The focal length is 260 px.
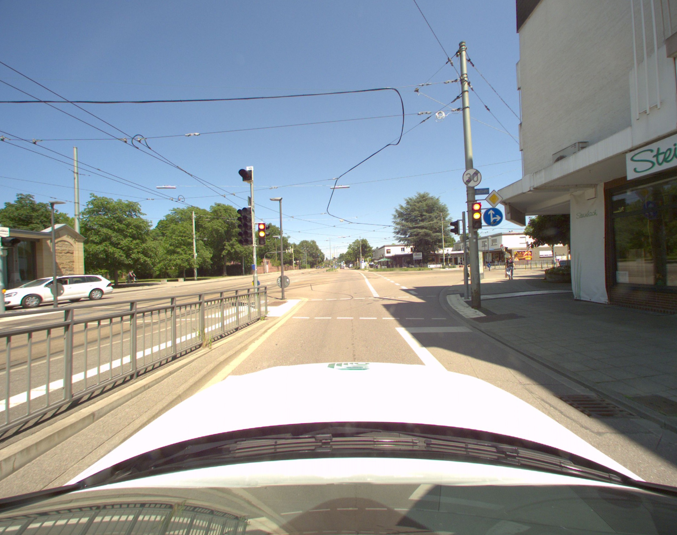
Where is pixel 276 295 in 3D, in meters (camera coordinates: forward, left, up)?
(14.38, 3.41, -1.51)

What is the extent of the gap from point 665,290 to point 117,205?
123ft

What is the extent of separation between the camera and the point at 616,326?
4.95 meters

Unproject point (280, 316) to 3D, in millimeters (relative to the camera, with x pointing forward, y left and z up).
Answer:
(7994, 1774, -1497)

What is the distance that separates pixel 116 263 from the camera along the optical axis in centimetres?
2589

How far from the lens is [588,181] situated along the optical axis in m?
6.65

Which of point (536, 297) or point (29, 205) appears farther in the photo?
point (29, 205)

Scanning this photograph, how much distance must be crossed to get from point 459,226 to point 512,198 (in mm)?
2348

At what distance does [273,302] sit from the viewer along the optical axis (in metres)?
11.1

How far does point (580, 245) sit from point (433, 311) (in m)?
4.66

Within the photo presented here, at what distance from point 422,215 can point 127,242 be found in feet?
180

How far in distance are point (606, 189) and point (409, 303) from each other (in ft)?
21.3

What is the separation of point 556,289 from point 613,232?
4896mm

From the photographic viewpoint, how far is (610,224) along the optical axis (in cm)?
675

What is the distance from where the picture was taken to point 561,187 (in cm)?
697

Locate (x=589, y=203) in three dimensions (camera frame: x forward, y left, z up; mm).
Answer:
(7161, -7193, 1800)

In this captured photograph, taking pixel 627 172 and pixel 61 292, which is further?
pixel 61 292

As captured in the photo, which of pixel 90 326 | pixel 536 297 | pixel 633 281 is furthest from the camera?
pixel 536 297

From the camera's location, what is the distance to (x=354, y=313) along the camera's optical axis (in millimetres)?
8274

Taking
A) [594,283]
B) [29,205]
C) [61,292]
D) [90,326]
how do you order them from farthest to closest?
1. [29,205]
2. [61,292]
3. [594,283]
4. [90,326]

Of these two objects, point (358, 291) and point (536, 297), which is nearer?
point (536, 297)

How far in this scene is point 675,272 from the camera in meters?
5.71

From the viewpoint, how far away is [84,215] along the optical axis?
87.5 feet
